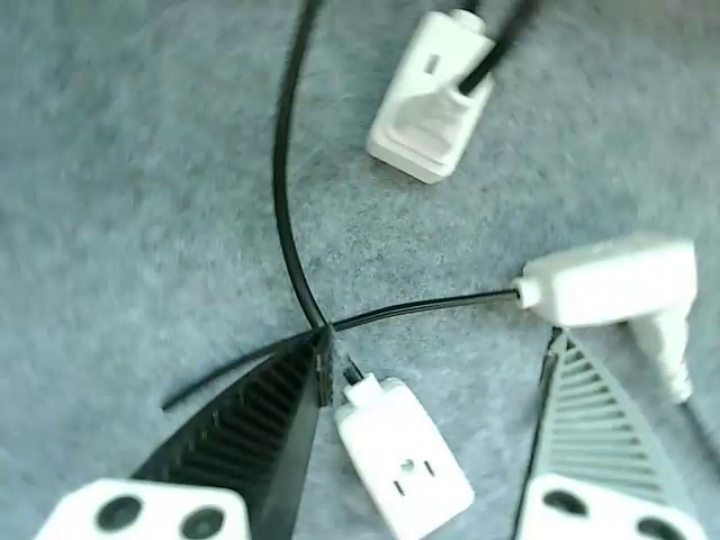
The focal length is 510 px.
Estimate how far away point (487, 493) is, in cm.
19.2
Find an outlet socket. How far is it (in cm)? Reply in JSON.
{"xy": [405, 478], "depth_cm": 16.3}
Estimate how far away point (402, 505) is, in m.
0.16
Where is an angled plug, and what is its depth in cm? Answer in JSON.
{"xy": [608, 281], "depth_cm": 16.4}
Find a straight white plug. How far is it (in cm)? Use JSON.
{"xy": [433, 83], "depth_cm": 15.8}
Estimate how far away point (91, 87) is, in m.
0.17
